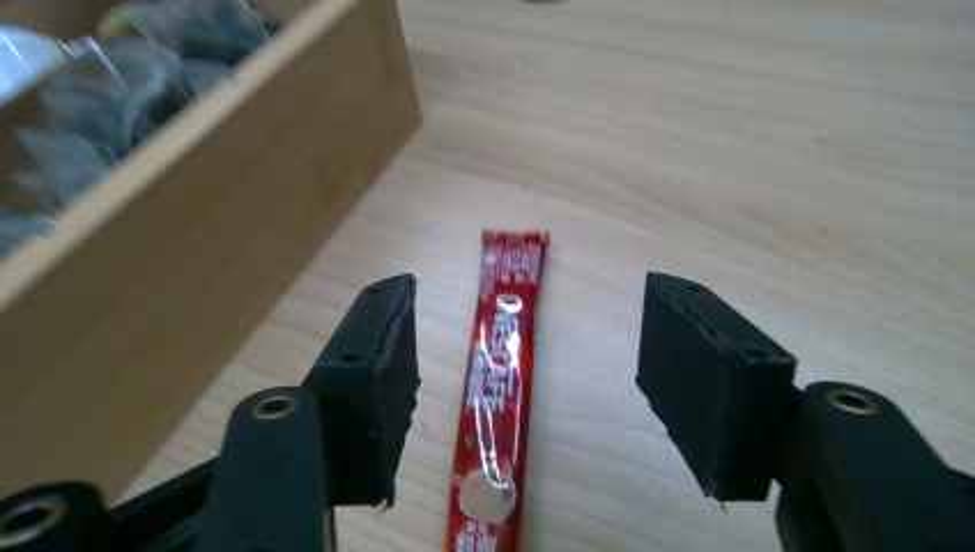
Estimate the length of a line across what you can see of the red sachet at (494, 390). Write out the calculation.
Physical size ≈ 2.0 cm
Opposite edges: (465, 388), (529, 394)
Apparent size = √((529 - 465)² + (394 - 388)²) = 64 px
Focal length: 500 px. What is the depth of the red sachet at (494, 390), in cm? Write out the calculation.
Depth = focal length · physical size / apparent size = 500 · 2.0 / 64 = 15.6 cm
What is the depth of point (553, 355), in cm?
17.7
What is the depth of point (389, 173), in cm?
23.7
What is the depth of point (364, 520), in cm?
15.1
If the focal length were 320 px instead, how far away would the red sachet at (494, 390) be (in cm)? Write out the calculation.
Depth = focal length · physical size / apparent size = 320 · 2.0 / 64 = 10.0 cm
